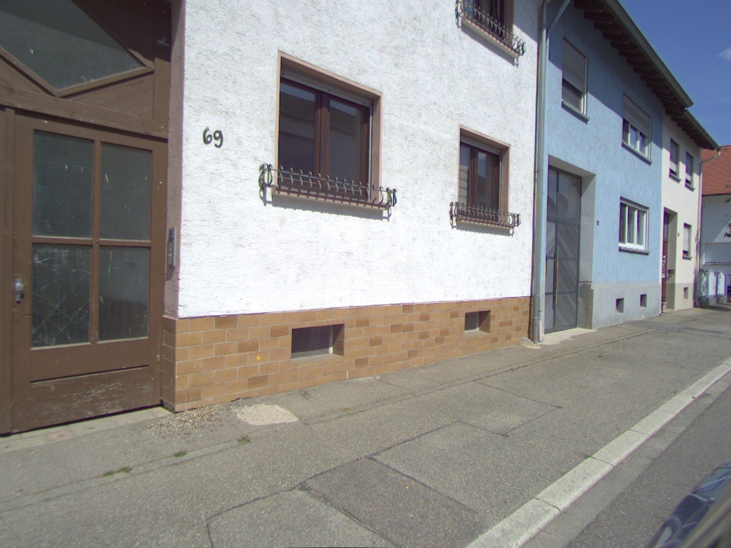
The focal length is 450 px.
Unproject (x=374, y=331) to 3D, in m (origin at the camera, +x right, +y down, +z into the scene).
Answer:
(0.11, 0.69, 5.69)

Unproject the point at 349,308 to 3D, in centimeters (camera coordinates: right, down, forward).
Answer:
(-20, 40, 535)

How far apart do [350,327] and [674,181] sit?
1605cm

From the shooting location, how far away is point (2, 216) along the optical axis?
10.6ft

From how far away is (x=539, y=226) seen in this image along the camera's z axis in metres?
8.58

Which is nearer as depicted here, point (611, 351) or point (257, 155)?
point (257, 155)

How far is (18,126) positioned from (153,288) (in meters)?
1.58

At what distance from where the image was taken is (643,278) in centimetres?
1401

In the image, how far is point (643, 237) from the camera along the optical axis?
14.8m

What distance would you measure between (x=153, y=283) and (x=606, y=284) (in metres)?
11.0

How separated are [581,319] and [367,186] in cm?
800

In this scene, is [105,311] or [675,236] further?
[675,236]

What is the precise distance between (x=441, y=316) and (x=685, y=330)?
817 centimetres

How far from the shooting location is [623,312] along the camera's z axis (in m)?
12.6

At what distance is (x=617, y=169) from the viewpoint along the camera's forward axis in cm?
1199

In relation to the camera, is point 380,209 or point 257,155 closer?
point 257,155

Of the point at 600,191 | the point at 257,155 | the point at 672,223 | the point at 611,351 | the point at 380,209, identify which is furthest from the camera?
the point at 672,223

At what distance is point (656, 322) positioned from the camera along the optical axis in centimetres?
1271

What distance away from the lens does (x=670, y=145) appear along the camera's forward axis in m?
16.1

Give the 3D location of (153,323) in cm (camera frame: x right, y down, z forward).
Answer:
(-193, 43, 401)

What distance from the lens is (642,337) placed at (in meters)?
10.1

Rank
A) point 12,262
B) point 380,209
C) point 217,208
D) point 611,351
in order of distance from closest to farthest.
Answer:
point 12,262 < point 217,208 < point 380,209 < point 611,351

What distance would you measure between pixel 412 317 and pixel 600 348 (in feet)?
14.4
